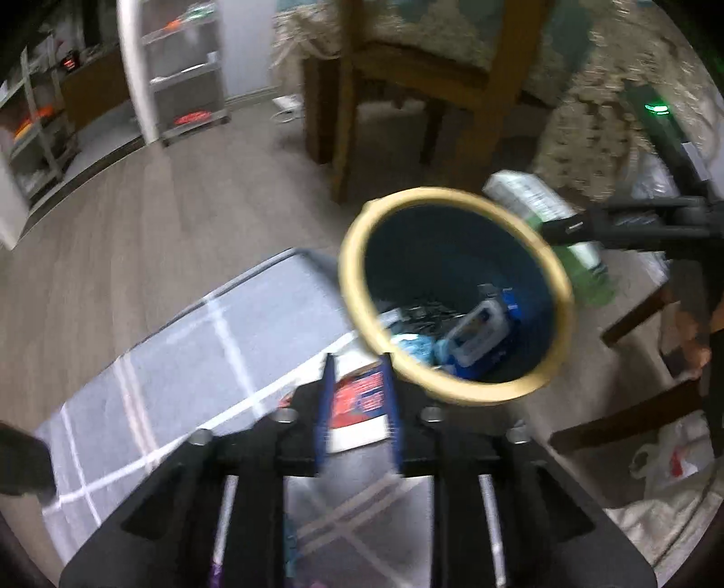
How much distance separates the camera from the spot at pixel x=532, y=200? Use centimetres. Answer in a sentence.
The range from the camera to the spot at pixel x=532, y=200 is 17.5 cm.
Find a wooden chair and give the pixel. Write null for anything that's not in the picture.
x=422, y=78
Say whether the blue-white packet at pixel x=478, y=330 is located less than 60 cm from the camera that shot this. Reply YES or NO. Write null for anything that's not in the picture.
YES.
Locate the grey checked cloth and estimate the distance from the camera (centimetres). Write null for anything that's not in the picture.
x=190, y=344, 22.9 cm
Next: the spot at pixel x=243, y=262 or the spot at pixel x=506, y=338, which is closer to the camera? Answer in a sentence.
Comparing the spot at pixel x=243, y=262 with the spot at pixel x=506, y=338, the nearer to the camera is the spot at pixel x=506, y=338.
